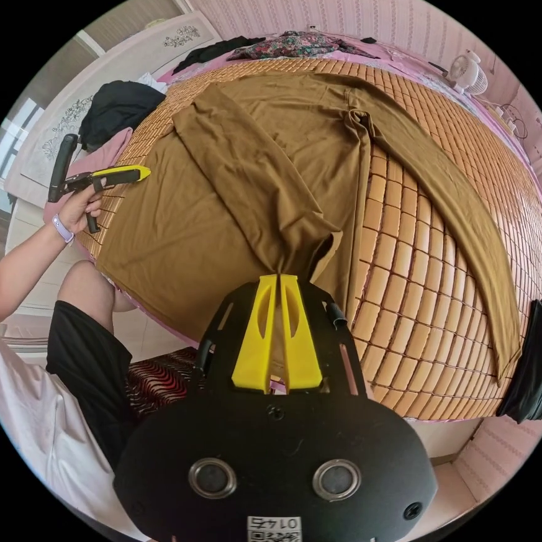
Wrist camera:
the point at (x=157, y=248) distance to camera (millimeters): 224
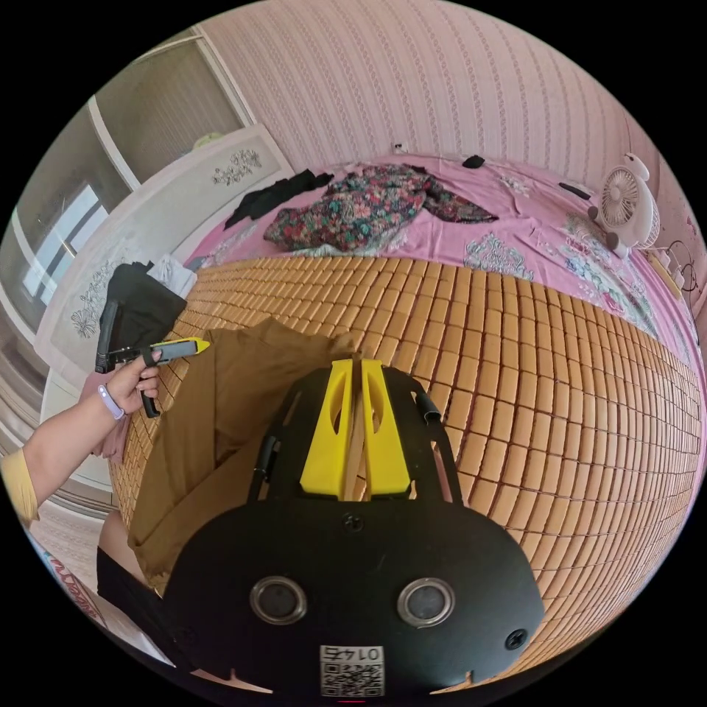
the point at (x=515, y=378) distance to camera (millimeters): 183
